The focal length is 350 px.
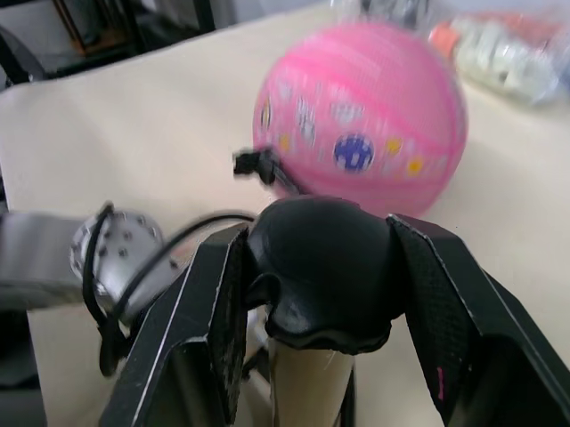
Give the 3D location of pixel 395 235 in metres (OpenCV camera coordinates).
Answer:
(0.027, 0.006, 0.087)

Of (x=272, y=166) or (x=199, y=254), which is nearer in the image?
(x=199, y=254)

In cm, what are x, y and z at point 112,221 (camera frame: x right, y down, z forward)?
(-11.8, 0.7, 23.5)

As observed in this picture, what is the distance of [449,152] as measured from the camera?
0.260 metres

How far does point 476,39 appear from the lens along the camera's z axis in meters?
0.506

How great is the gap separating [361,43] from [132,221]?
0.206 m

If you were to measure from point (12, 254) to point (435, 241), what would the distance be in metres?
0.257

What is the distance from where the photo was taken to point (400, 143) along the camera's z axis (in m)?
0.237

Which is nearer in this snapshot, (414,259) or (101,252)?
(414,259)

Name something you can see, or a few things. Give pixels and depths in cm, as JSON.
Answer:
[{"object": "black T-handle", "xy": [321, 268], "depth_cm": 7.5}]

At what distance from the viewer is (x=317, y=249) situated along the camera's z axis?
0.077 meters

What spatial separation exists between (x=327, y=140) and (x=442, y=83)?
9.7 centimetres

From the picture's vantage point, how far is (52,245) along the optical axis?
0.761 feet

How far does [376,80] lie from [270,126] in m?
0.084

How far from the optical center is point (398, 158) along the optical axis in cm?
24.0

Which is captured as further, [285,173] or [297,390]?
[285,173]

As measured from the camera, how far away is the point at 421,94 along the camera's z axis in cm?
23.9

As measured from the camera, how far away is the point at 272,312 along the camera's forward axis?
0.239 ft
